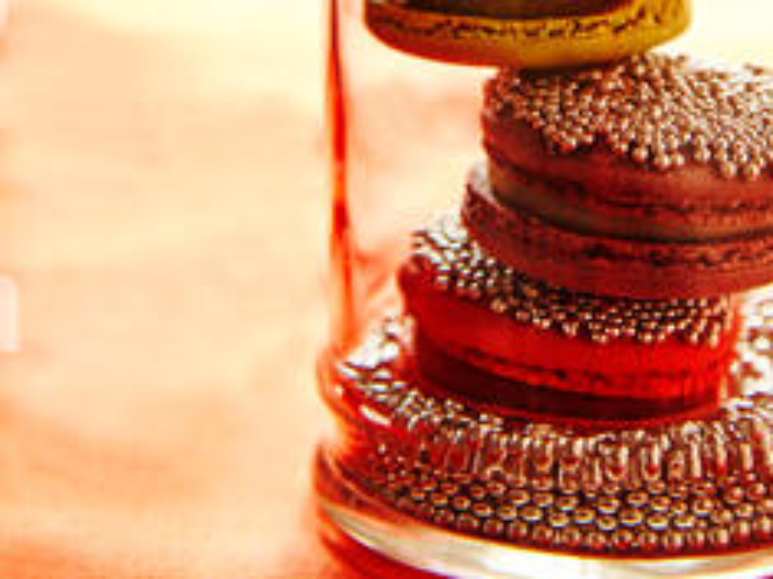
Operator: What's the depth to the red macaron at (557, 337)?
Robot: About 34.1 centimeters
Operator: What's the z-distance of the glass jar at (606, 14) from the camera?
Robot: About 34.7 centimeters
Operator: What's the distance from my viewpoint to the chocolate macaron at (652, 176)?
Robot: About 33.8 centimeters
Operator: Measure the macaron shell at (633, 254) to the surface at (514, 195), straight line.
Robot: About 1.9 centimeters
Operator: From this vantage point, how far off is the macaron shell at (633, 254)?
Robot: About 33.9 centimeters
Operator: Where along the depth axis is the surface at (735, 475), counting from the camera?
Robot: About 34.4 centimeters
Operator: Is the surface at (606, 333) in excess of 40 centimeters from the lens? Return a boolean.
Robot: False
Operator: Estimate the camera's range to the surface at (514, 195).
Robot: About 34.8 centimeters
